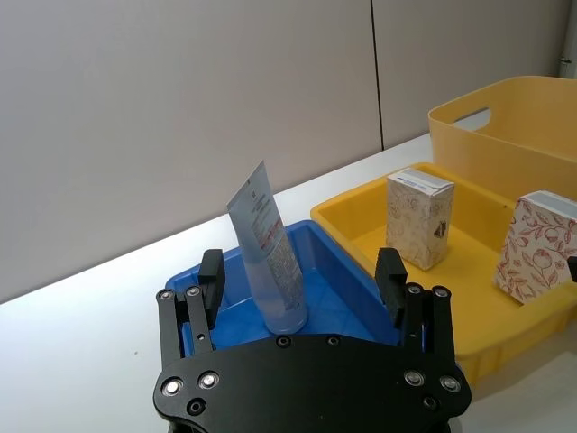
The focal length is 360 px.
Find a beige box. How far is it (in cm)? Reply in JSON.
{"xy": [419, 202], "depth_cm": 34.8}
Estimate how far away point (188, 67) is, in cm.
45.2
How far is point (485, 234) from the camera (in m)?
0.39
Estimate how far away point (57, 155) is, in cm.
43.8
